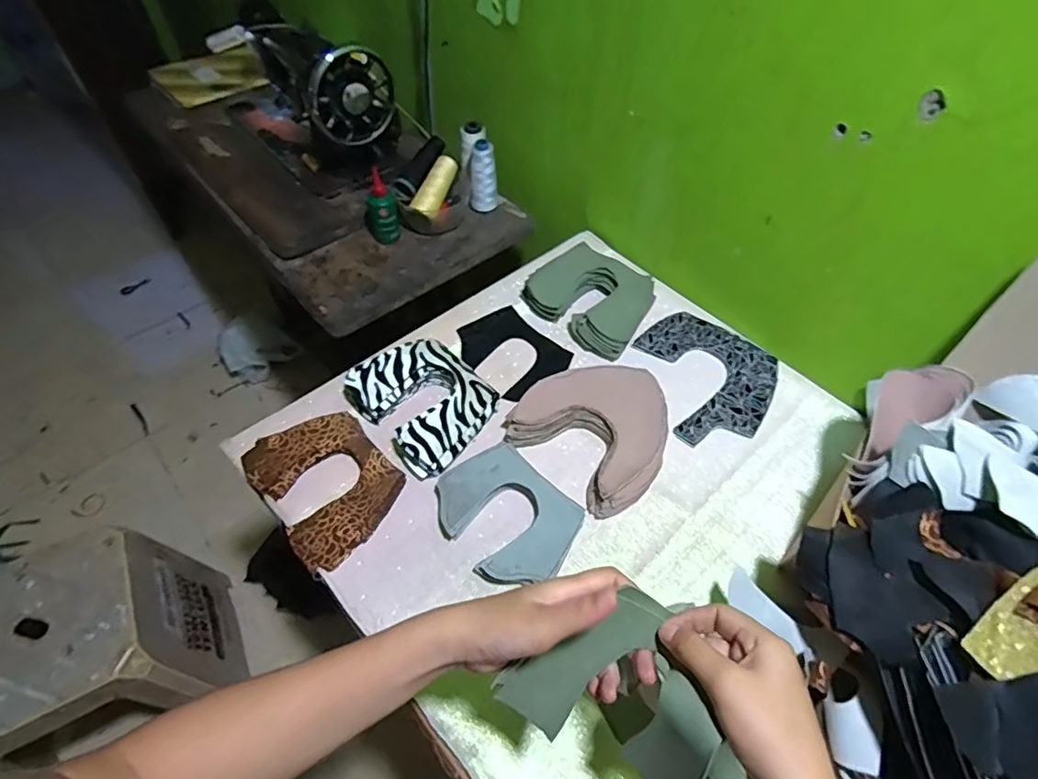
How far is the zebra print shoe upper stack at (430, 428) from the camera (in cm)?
67.2
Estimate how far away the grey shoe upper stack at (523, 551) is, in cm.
58.7
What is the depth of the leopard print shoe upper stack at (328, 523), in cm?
62.1
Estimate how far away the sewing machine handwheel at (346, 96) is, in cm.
82.4
